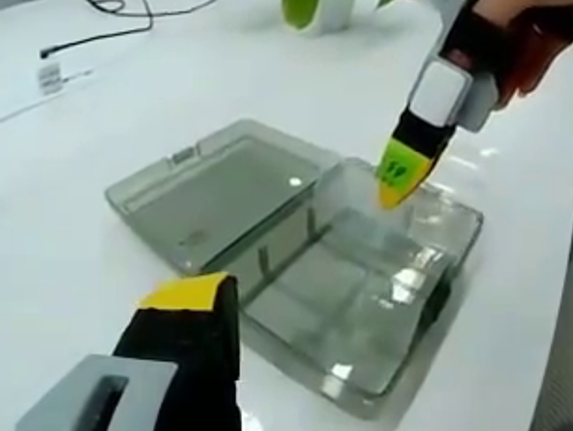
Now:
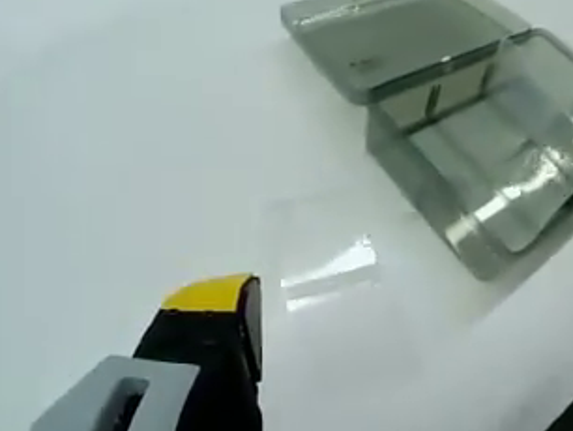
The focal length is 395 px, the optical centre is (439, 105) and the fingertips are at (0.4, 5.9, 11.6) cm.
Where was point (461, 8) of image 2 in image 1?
[273, 153]
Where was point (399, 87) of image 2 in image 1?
[229, 257]
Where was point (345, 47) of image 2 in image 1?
[172, 224]
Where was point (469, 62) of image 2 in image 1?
[289, 212]
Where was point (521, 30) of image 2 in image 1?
[332, 165]
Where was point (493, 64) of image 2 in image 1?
[313, 207]
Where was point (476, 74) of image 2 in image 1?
[300, 220]
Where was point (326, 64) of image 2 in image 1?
[158, 246]
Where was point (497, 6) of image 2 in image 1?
[305, 145]
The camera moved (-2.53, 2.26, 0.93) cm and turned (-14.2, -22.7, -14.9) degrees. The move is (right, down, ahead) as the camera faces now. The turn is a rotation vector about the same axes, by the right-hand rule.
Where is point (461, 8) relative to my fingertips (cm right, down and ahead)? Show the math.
Match in image 1: (273, 153)
Lens distortion: too large to triangulate
Estimated depth ≈ 33.6 cm
Right of the camera ≈ 1.9 cm
Down from the camera ≈ -8.4 cm
From the fingertips = (right, down, depth) − fingertips = (1.9, -8.4, 33.6) − (0.4, 5.9, 11.6) = (1.5, -14.3, 22.0) cm
Between the fingers? no
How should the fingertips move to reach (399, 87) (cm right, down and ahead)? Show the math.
Match in image 1: (229, 257)
Lens distortion: too large to triangulate
Estimated depth ≈ 23.4 cm
Right of the camera = (x − centre x) × depth ÷ focal length = (399 − 439) × 23.4 ÷ 395 = -2.4 cm
Down from the camera = (y − centre y) × depth ÷ focal length = (87 − 105) × 23.4 ÷ 395 = -1.1 cm
From the fingertips = (right, down, depth) − fingertips = (-2.4, -1.1, 23.4) − (0.4, 5.9, 11.6) = (-2.8, -7.0, 11.8) cm
Between the fingers? no
